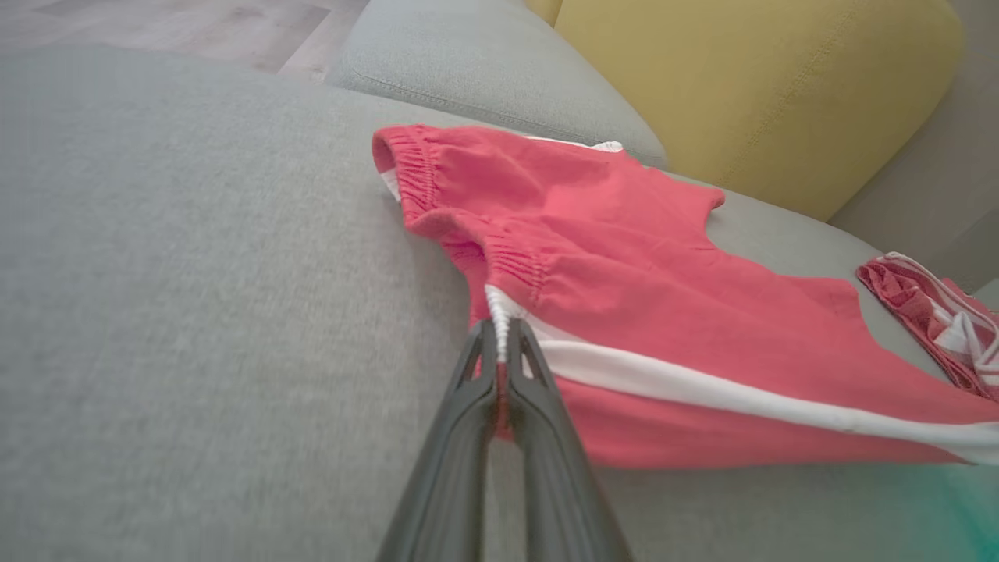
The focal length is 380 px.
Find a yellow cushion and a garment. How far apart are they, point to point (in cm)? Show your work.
Yellow cushion: at (782, 88), depth ≈ 53.5 cm
Garment: at (684, 383), depth ≈ 13.2 cm
Offset in the image plane ≈ 47.9 cm
Depth offset = 53.5 - 13.2 = 40.3 cm
Straight-line distance = √(offset in the image plane² + depth offset²) = √(47.9² + 40.3²) = 62.6 cm
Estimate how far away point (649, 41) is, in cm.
81.1
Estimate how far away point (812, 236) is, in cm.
42.9
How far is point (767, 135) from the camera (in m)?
0.568
